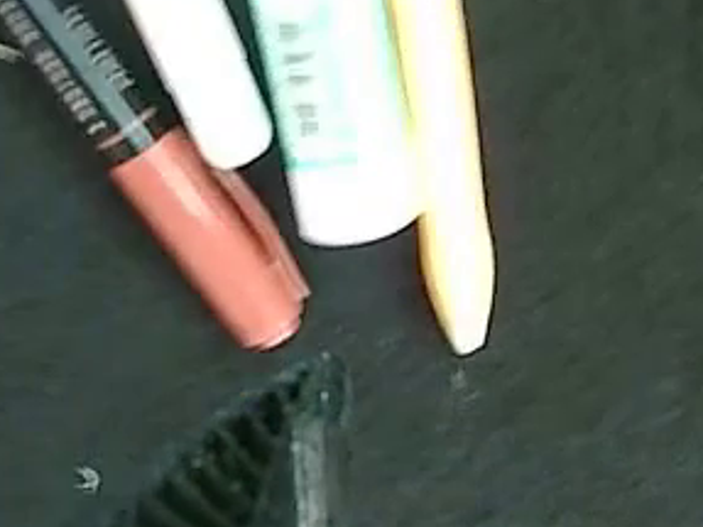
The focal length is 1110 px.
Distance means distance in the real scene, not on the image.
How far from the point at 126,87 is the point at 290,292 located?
0.164 ft

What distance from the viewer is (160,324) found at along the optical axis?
0.217m

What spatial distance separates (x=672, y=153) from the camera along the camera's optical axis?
21.3cm

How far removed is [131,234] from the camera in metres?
0.210

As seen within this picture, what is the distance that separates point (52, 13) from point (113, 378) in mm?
71

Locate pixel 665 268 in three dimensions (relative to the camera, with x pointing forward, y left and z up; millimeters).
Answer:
(221, -63, -1)

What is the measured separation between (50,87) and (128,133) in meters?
0.016

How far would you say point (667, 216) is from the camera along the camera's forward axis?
21.7 centimetres

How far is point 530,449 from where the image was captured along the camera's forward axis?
0.233 m

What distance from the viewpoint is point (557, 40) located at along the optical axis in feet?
0.669

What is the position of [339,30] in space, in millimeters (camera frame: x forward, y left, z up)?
(196, 2, 41)

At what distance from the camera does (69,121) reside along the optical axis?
202 mm

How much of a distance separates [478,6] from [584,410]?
0.087 meters

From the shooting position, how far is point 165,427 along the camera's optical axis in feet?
0.737

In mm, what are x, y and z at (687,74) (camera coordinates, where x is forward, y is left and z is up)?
(208, -64, 36)

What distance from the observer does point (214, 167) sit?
0.208m

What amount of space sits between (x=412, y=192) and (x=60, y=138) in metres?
0.066

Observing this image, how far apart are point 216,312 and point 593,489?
0.090 m
